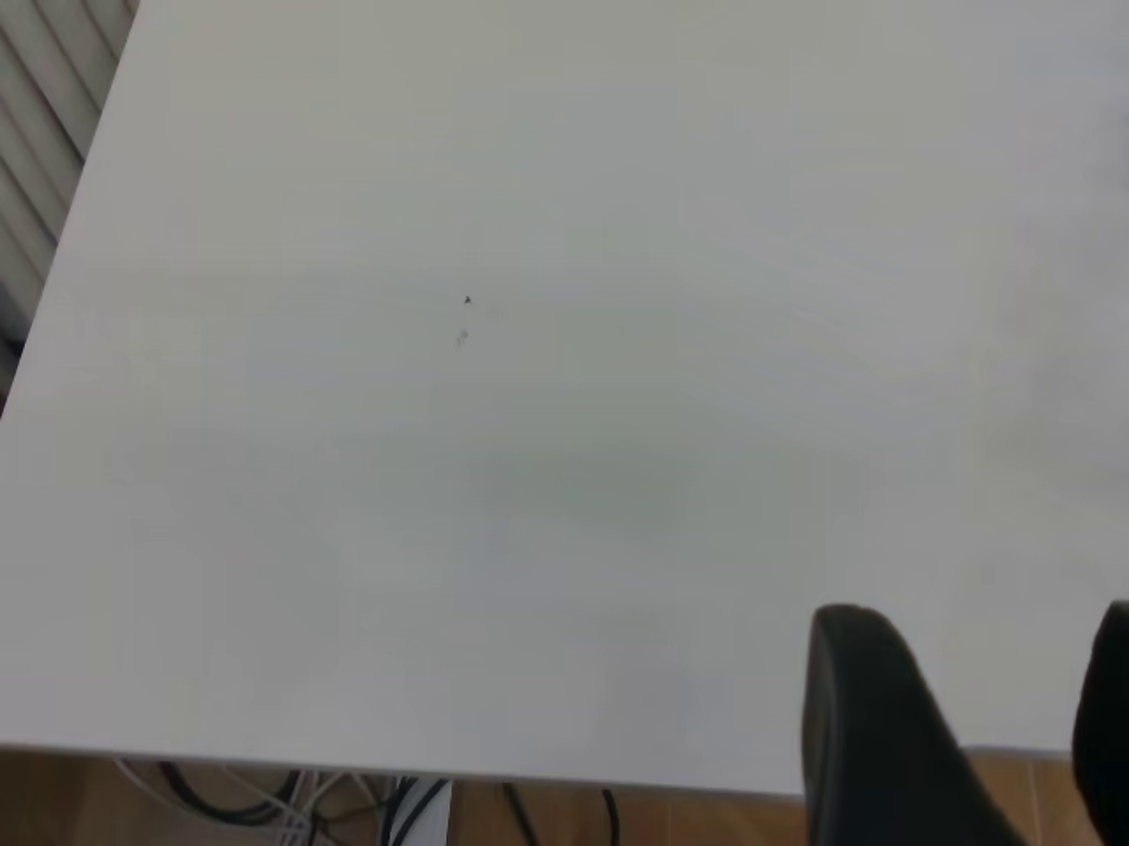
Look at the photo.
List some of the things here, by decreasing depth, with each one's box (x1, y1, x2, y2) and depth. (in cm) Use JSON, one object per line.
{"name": "black cable", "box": [159, 761, 300, 827], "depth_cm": 117.5}
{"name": "white radiator", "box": [0, 0, 138, 342], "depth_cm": 75.9}

